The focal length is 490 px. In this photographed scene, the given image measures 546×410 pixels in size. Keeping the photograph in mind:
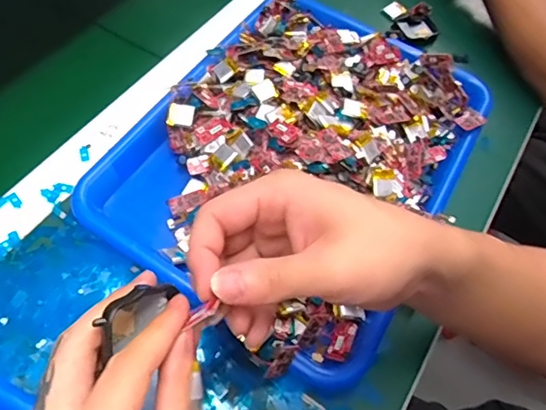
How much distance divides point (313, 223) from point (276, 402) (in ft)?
0.530

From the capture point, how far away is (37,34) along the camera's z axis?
28.78 inches

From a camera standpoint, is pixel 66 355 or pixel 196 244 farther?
pixel 196 244

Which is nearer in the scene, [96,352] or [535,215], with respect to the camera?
[96,352]

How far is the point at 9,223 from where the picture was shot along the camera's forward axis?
375mm

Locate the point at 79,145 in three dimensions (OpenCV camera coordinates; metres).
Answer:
(-0.170, -0.053, 0.417)

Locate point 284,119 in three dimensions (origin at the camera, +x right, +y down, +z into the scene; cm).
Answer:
(0.8, -6.8, 38.5)

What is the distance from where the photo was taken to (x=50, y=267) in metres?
0.364

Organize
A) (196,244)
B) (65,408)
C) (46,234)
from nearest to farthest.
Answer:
(65,408) < (196,244) < (46,234)

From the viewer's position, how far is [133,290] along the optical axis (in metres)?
0.223

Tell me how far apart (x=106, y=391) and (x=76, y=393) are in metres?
0.016

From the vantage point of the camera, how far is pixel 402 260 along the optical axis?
0.237m

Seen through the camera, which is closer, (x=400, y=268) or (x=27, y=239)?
(x=400, y=268)

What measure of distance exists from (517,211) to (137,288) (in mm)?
660

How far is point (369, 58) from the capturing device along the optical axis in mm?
474

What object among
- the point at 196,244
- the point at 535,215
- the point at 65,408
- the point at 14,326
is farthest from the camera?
the point at 535,215

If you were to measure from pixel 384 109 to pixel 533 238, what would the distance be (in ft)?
1.454

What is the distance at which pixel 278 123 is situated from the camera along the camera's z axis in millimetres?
384

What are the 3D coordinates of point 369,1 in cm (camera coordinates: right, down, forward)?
(12.9, -27.4, 64.3)

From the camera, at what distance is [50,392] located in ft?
0.653

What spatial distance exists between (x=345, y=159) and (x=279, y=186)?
12.9 cm

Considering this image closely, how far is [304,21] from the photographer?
49.8 centimetres

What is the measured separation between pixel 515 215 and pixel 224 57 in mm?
520
